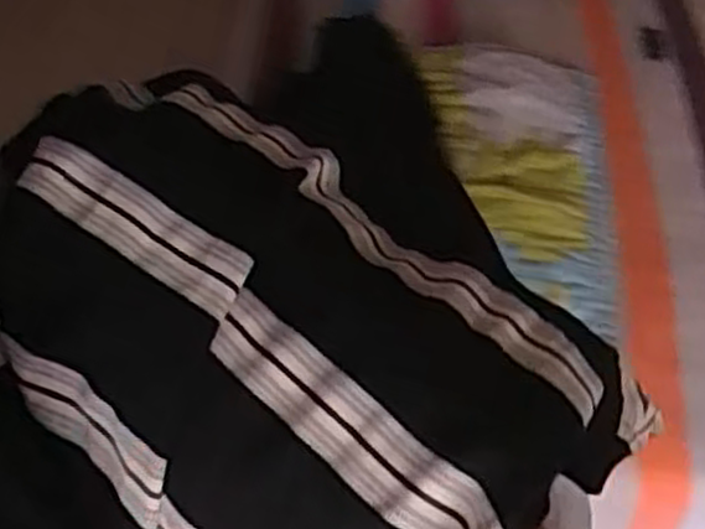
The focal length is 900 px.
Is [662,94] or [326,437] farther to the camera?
[662,94]

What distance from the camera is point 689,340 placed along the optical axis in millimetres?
1078

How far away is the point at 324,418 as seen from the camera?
0.932ft

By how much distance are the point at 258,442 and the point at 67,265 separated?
9.2 centimetres

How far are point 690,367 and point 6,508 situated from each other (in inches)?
37.07

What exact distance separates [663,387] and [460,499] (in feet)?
2.754

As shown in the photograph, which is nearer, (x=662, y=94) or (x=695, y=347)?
(x=695, y=347)

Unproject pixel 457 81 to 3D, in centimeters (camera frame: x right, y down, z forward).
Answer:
(14.4, -25.2, 121.4)

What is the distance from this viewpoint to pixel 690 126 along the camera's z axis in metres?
1.222

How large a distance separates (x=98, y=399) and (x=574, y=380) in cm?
15.5

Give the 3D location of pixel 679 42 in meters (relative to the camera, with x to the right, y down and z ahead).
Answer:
(0.486, -0.329, 1.272)

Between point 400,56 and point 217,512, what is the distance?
3.383 feet

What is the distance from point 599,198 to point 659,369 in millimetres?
234

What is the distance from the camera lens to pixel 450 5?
1286 mm

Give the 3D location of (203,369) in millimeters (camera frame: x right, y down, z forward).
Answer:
(-47, 33, 300)

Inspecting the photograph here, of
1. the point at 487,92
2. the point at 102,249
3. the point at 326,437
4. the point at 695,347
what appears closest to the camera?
the point at 326,437

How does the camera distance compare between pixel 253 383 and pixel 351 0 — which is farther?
pixel 351 0

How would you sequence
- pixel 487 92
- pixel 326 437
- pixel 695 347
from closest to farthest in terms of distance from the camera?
pixel 326 437 < pixel 695 347 < pixel 487 92

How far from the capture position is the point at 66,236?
32.1cm

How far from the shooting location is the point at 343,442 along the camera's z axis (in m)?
0.280

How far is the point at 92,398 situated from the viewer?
1.025 feet

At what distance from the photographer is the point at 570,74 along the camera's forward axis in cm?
125.0

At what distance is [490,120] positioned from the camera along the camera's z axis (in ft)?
3.938
